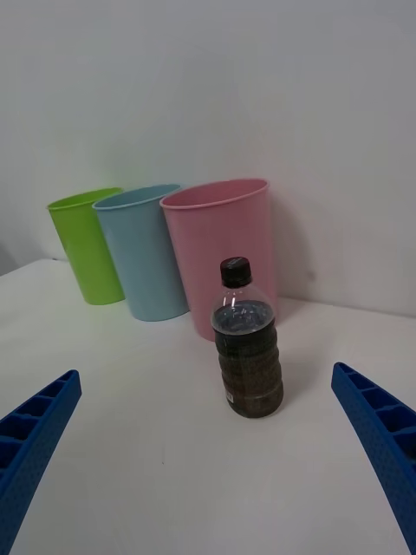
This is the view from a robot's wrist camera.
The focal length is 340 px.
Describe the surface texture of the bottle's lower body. It has horizontal ridges running around it.
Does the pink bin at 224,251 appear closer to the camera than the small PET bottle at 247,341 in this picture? No
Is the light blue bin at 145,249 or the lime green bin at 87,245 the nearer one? The light blue bin
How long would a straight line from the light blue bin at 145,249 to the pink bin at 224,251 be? Around 0.171 metres
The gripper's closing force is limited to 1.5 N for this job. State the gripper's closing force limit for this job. The closing force limit is 1.5 N.
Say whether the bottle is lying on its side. No, it isn't.
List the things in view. There are three bins in green, light blue and pink, a bottle of dark liquid, and a blue gripper jaw on each side.
